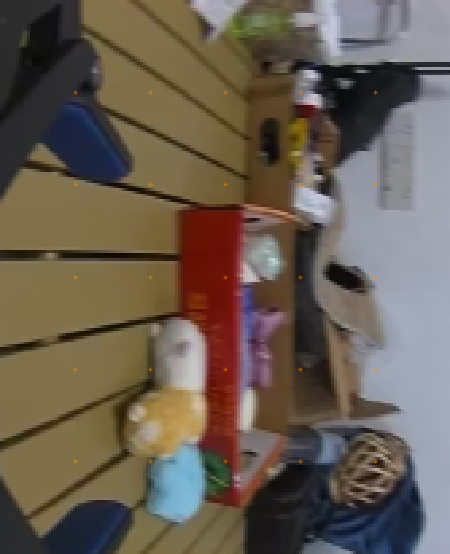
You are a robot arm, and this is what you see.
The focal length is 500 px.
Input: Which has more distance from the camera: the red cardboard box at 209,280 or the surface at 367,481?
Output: surface at 367,481
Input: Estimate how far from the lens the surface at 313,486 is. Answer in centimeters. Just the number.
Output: 85.8
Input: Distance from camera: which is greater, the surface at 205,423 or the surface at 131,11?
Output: surface at 205,423
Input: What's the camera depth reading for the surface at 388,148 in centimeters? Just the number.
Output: 120.8
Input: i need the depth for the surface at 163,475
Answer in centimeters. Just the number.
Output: 44.6
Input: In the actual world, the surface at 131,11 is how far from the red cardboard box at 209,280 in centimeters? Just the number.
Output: 27.0
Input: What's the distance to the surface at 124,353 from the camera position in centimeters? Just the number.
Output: 42.1
